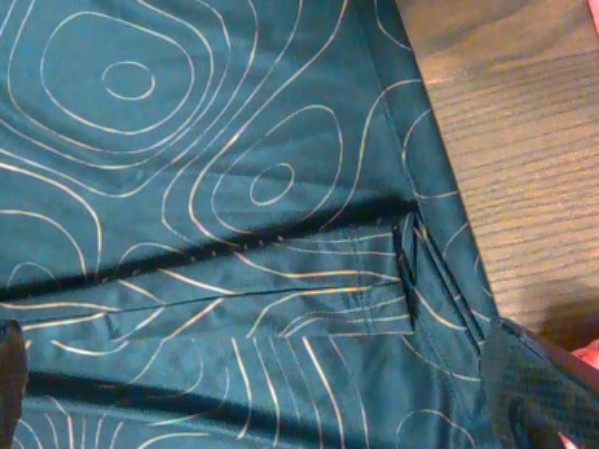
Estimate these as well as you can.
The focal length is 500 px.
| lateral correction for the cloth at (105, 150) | Left |
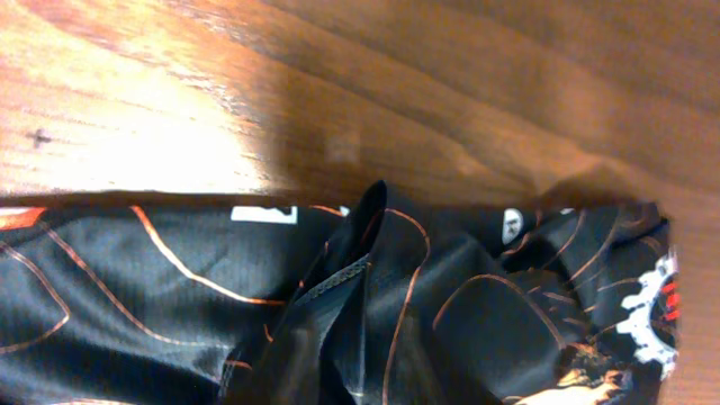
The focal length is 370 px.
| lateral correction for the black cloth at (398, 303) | Right |
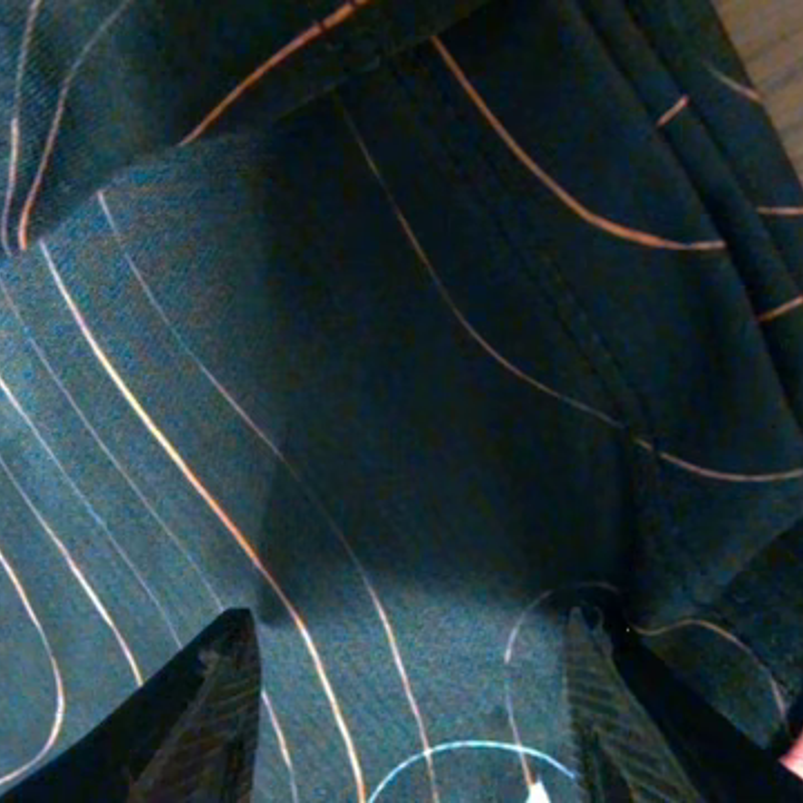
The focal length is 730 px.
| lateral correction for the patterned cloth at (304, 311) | Left |
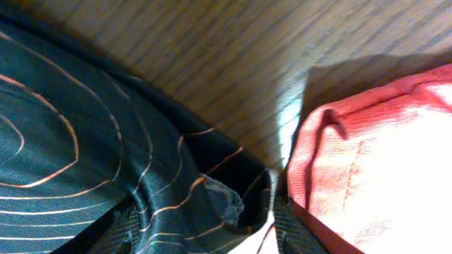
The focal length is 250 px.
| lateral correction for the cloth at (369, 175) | Right |
